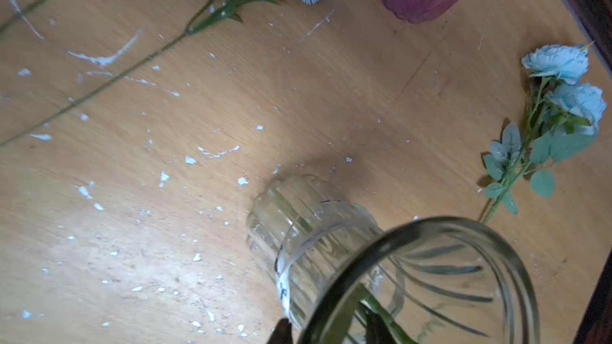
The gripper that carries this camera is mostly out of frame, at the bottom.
gripper to the blue flower @ column 561, row 61: go left or go right? right
In the direction the fingers point, how far is the blue flower @ column 561, row 61 ahead of the jaws? 323 millimetres
